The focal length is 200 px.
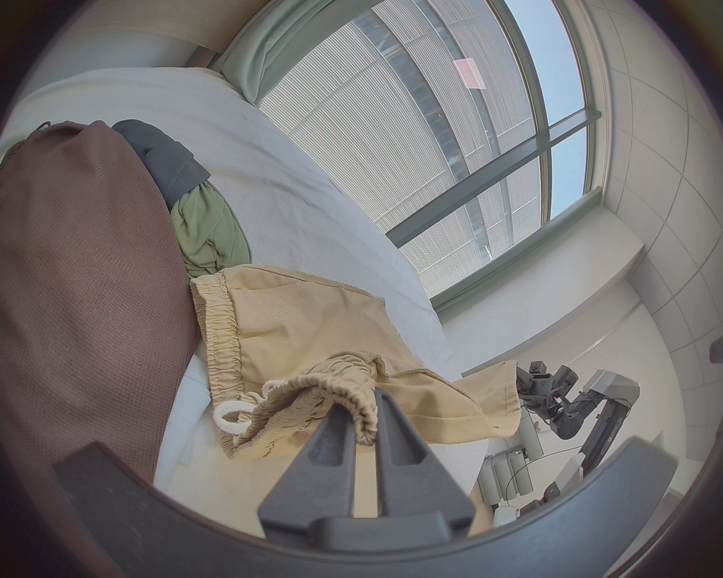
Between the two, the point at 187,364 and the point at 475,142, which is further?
the point at 475,142

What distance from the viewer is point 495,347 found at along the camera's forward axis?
1682 millimetres

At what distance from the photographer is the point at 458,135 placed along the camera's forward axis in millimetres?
1012

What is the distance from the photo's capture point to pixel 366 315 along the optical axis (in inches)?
16.46

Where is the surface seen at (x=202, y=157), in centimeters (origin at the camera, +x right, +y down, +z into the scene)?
(-26.0, -21.5, 22.1)

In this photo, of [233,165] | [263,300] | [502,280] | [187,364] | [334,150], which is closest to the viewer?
[187,364]

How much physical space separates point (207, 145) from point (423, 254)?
1.675 metres

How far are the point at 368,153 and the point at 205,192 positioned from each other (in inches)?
44.24

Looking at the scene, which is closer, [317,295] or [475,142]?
[317,295]

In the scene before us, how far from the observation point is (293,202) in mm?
431

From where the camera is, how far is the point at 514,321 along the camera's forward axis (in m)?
1.628

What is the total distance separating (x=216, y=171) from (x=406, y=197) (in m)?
1.296

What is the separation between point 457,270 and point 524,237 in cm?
86.1

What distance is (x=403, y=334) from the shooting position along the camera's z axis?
568 mm

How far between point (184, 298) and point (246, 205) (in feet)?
0.683

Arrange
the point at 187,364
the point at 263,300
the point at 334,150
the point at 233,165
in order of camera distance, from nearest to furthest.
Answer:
the point at 187,364 → the point at 263,300 → the point at 233,165 → the point at 334,150

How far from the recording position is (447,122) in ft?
3.093

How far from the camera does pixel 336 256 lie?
472 millimetres

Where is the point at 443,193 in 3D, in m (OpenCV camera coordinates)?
(0.633, -0.737, 1.333)

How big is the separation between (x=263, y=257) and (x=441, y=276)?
193.2 centimetres

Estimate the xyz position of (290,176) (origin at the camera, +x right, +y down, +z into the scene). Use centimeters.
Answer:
(-20.5, -33.0, 49.9)

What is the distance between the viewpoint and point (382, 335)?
426 mm

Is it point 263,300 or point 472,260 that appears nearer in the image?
point 263,300
